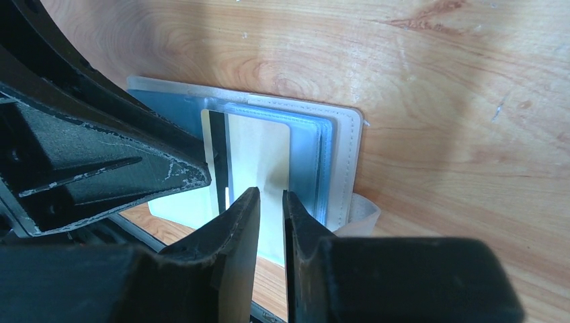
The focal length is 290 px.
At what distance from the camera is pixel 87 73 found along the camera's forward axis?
14.4 cm

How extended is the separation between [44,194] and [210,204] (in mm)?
84

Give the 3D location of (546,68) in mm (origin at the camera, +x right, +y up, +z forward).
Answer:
(81, 28, 88)

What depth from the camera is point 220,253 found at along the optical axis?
0.069m

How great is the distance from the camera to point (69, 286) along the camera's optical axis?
3.1 centimetres

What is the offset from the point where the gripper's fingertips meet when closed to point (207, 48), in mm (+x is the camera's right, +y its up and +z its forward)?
(-34, 78, 4)

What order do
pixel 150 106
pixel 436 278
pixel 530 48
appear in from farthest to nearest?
pixel 150 106, pixel 530 48, pixel 436 278

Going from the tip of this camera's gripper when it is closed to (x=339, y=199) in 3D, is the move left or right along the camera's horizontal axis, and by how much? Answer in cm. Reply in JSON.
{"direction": "right", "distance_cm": 3.3}

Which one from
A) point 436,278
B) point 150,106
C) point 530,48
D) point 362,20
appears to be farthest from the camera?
point 150,106

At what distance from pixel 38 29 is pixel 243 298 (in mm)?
149

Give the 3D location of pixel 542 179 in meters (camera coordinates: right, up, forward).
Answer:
(0.089, -0.007, 0.098)

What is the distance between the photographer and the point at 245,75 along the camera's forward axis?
0.147 meters

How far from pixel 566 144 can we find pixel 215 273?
11.3cm

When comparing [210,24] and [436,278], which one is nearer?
[436,278]

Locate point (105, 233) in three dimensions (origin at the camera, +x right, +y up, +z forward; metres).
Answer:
(-0.198, -0.082, 0.321)

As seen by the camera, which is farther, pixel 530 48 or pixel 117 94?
pixel 117 94

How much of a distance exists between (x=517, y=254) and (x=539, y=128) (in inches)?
1.99

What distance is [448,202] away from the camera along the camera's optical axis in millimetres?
117

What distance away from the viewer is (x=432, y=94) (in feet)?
0.348

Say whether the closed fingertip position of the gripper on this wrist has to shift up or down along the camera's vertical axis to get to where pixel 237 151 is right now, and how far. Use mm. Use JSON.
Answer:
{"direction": "up", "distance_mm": 23}

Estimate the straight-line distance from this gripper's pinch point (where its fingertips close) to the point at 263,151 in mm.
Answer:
22

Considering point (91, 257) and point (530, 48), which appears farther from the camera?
point (530, 48)

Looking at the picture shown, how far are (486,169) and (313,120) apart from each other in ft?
0.228

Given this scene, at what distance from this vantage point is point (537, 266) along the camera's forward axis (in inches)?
4.28

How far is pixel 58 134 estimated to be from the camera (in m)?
0.126

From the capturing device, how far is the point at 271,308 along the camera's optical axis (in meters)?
0.211

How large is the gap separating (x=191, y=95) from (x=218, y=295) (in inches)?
5.08
